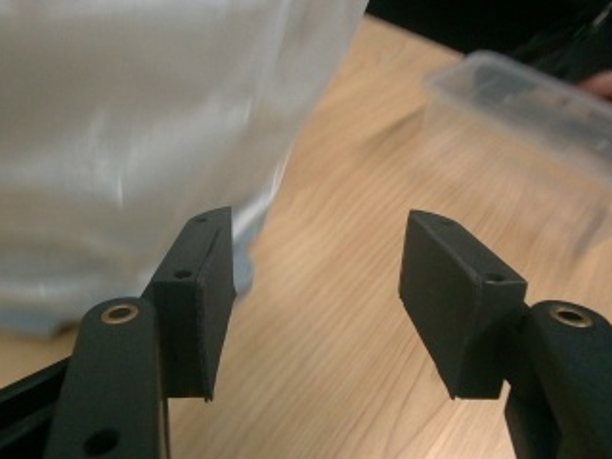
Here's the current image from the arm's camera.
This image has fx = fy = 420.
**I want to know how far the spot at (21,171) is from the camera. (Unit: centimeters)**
That's 10.0 centimeters.

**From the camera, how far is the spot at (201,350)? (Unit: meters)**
Its depth is about 0.075 meters.

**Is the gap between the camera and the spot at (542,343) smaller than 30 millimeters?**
no

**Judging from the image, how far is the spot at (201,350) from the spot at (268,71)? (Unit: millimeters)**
Somewhere around 77 millimeters.

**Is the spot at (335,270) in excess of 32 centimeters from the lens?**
no

